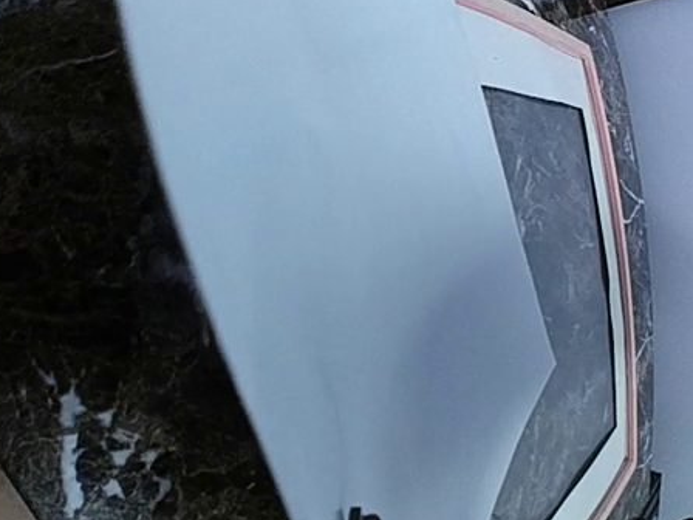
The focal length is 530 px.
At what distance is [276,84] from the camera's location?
0.627 ft

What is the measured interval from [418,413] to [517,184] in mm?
181

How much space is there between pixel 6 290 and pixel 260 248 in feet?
0.275

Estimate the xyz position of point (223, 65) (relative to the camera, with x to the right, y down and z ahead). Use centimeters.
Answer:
(-4.3, -6.8, 17.5)

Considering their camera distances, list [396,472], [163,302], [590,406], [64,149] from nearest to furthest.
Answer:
[64,149], [163,302], [396,472], [590,406]

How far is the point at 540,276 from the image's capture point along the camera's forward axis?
35.4 centimetres

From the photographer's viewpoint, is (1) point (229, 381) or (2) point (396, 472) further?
(2) point (396, 472)

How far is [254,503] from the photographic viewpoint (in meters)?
0.178

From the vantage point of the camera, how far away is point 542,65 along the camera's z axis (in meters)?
0.375

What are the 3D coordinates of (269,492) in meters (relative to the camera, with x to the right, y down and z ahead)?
(-0.028, 0.087, 0.184)

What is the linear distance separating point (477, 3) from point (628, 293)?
0.332 meters

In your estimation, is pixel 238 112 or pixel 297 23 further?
pixel 297 23

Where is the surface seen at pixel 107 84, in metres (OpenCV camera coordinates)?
(-0.075, -0.055, 0.150)

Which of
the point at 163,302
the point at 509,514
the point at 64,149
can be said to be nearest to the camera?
the point at 64,149

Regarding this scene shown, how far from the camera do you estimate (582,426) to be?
406mm

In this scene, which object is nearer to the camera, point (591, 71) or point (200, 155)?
point (200, 155)

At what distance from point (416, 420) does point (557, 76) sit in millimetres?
315

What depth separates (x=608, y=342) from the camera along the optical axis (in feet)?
1.519

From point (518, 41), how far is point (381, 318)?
0.246 metres

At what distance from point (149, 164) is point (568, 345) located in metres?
0.341

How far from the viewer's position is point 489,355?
28.5 centimetres

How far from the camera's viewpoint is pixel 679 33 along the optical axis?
2.006 feet

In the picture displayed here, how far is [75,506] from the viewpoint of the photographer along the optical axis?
13.2 centimetres
